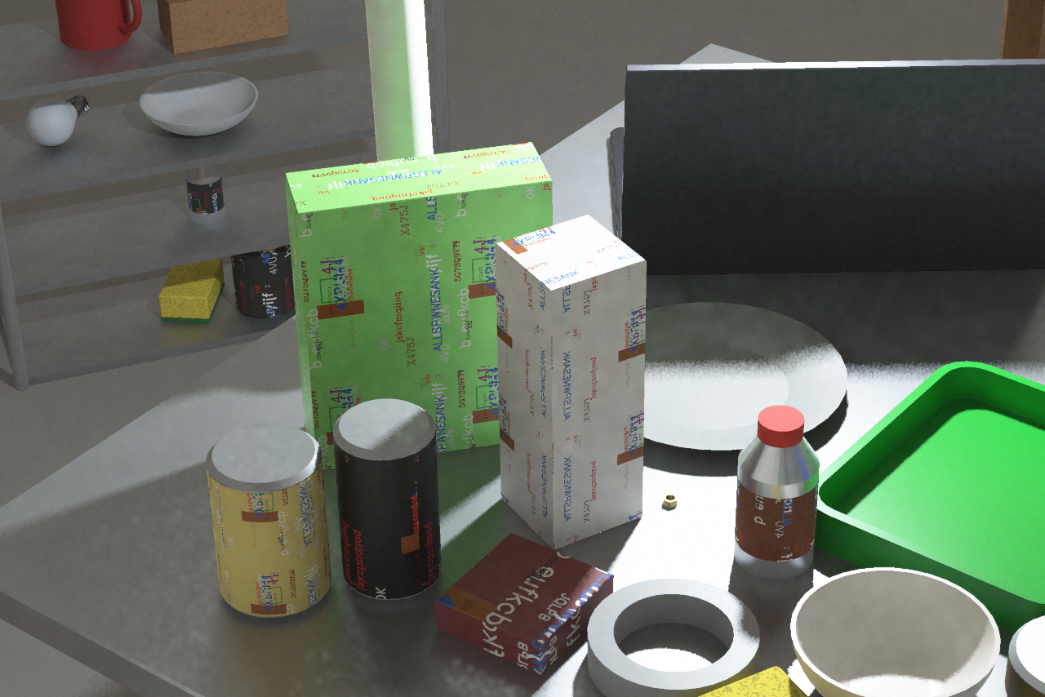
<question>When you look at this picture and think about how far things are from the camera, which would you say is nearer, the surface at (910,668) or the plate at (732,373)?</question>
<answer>The surface at (910,668)</answer>
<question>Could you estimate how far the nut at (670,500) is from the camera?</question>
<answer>1.62 m</answer>
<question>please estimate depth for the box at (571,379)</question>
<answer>1.51 m</answer>
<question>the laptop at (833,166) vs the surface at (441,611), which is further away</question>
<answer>The laptop at (833,166)</answer>
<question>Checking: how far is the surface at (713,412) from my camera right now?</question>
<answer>1.71 m</answer>
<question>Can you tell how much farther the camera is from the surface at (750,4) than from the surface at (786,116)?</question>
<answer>2.14 m</answer>
